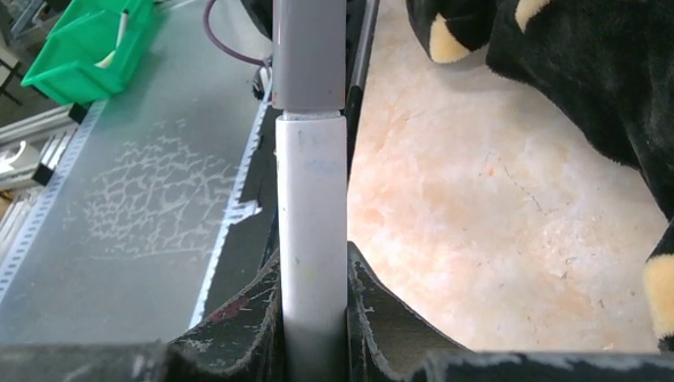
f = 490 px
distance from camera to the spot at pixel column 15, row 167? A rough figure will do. 78 cm from the camera.
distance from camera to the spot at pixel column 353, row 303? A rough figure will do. 10 cm from the camera.
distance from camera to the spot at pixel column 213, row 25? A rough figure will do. 75 cm from the camera.
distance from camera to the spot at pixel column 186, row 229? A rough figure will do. 51 cm from the camera.
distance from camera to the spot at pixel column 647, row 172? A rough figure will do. 28 cm from the camera.
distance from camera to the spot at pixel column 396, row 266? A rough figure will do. 38 cm from the camera.
